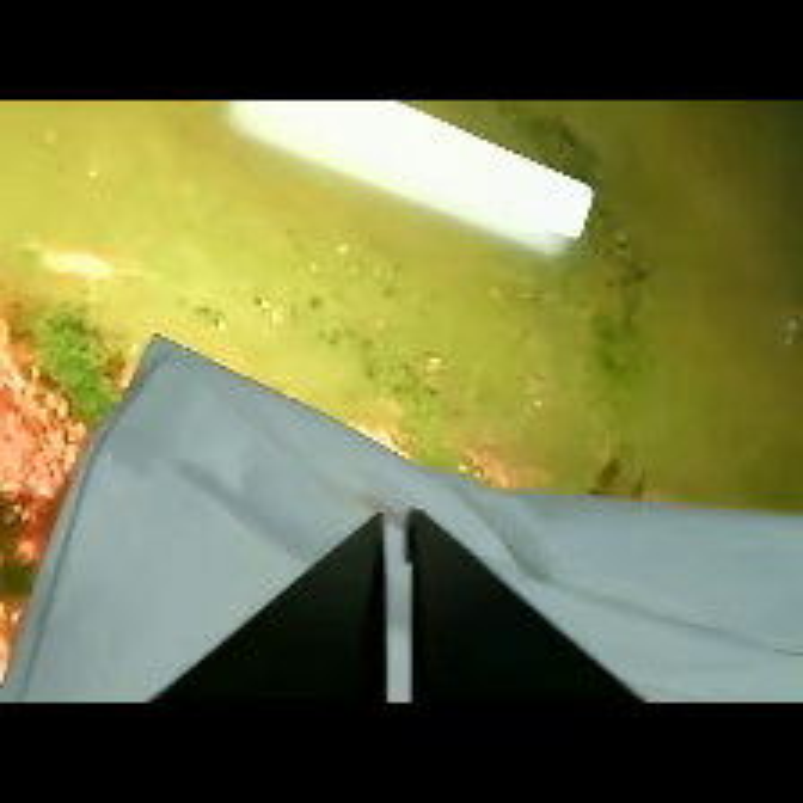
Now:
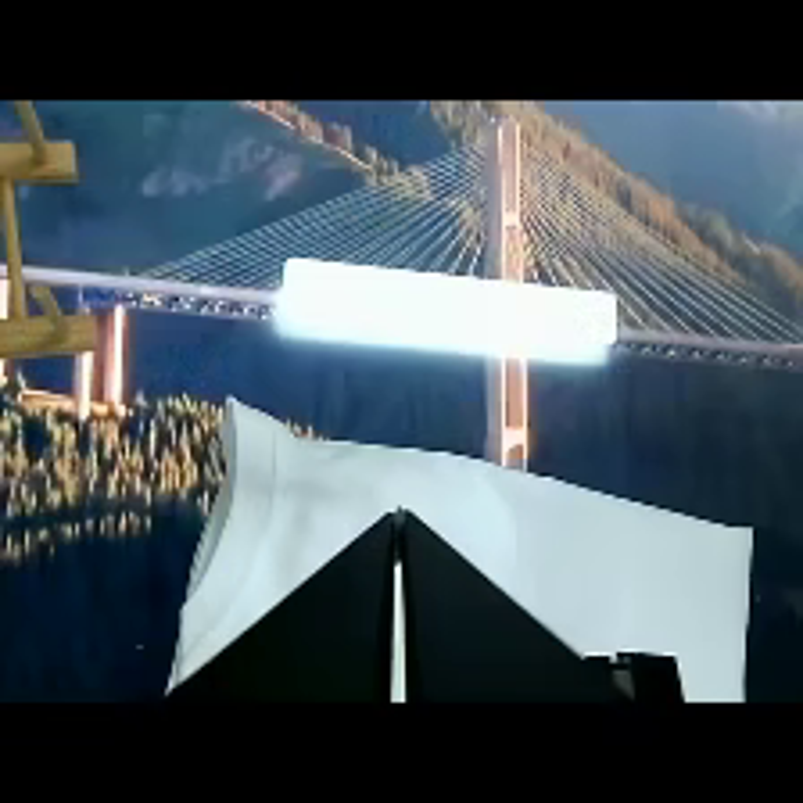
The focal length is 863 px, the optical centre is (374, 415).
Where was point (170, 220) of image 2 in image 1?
out of view
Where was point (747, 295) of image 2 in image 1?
out of view
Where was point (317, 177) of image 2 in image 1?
out of view
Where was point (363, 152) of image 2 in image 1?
out of view
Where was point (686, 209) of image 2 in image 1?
out of view
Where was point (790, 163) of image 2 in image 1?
out of view
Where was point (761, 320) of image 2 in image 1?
out of view
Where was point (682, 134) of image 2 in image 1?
out of view
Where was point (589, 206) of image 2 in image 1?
out of view
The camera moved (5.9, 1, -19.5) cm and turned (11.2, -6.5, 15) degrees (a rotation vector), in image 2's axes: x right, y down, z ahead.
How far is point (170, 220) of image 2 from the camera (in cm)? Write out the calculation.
Match in image 1: out of view, so can't triangulate
Depth: about 49.7 cm
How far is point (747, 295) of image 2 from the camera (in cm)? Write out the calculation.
Match in image 1: out of view, so can't triangulate
Depth: about 58.9 cm
